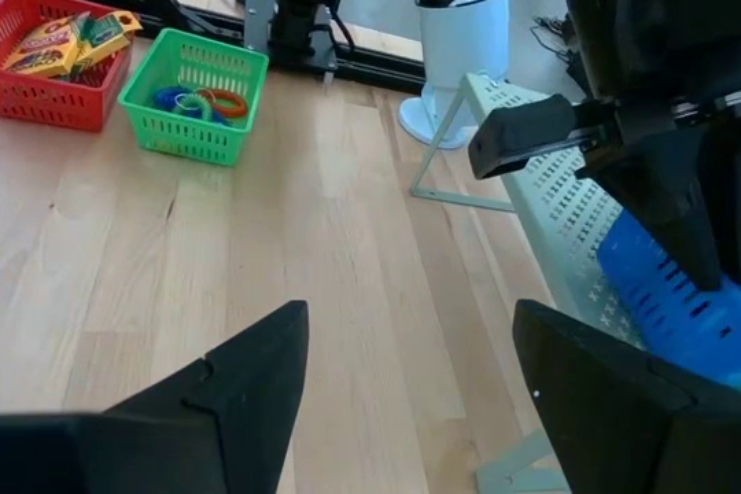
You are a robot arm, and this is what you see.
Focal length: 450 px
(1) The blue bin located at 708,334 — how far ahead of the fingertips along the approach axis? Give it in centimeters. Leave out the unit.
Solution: 8.6
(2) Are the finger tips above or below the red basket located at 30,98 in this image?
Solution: Below.
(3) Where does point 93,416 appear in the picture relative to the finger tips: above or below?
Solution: Below.
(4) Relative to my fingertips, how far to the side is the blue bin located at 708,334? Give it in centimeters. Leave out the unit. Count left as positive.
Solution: -14.7
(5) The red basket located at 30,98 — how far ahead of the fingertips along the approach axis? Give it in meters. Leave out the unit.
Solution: 0.311
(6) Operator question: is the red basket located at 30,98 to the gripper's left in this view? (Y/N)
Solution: Y.
